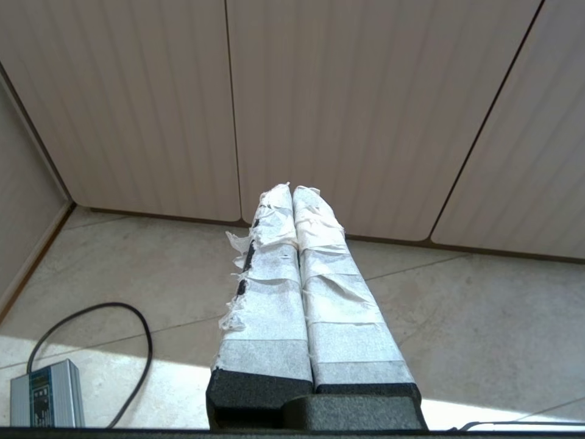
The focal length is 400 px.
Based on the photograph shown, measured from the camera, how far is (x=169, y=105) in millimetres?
723

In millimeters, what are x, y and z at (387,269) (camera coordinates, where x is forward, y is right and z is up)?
(948, 216, -117)

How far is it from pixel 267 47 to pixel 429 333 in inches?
24.96

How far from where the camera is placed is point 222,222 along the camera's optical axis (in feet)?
3.309

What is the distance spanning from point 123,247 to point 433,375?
2.443ft

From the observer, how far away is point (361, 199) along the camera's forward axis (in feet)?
2.829

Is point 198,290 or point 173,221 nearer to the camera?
point 198,290

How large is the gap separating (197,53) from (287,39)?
0.492ft

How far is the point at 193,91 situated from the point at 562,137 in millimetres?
630

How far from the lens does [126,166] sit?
852 mm

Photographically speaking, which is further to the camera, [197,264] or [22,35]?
[197,264]

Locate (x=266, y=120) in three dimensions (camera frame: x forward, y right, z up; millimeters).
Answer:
(732, -49, 181)

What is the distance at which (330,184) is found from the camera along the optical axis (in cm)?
83.7

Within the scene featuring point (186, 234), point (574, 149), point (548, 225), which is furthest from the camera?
point (186, 234)

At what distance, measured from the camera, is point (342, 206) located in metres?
0.881

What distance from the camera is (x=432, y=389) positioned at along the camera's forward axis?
2.519 ft

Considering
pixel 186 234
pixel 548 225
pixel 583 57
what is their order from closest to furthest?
pixel 583 57 → pixel 548 225 → pixel 186 234

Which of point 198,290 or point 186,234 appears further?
point 186,234

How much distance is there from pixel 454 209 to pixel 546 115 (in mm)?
243

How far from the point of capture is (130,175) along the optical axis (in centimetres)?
87.5

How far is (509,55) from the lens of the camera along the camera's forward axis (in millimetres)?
609

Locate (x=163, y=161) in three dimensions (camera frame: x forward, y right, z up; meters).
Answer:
(0.833, -0.276, 0.124)

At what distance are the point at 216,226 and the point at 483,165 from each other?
607 millimetres
